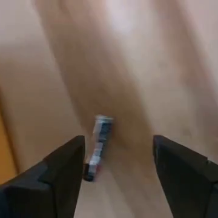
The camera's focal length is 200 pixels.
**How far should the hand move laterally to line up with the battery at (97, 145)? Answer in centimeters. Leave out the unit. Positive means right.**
-1.5

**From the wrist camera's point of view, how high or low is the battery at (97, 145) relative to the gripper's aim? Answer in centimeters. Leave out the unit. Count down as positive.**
1.1

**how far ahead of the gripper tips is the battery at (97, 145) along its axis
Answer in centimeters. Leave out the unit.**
1.8

